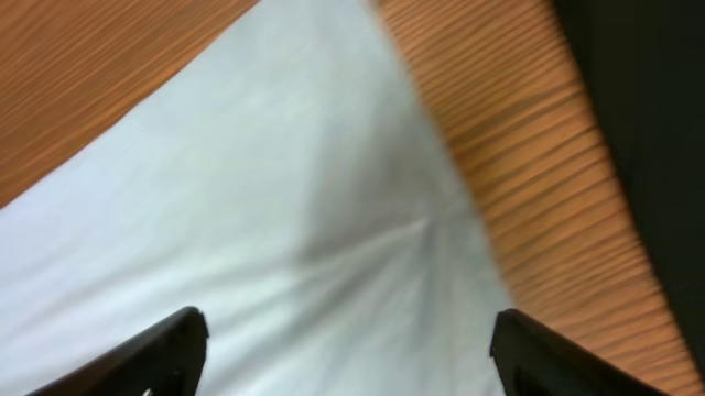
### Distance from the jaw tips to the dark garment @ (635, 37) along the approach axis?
11.8 cm

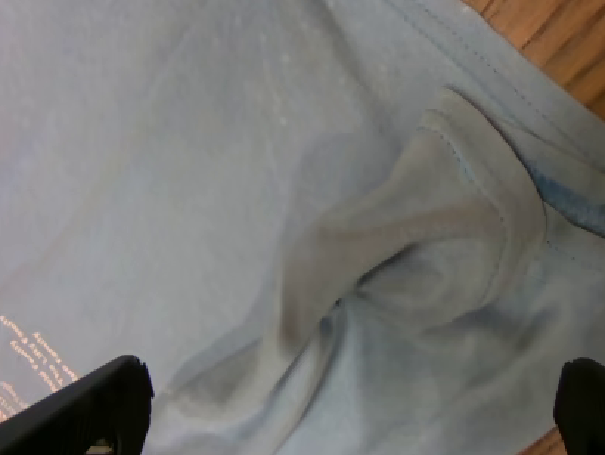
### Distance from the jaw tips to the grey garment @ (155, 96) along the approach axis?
12.5 cm

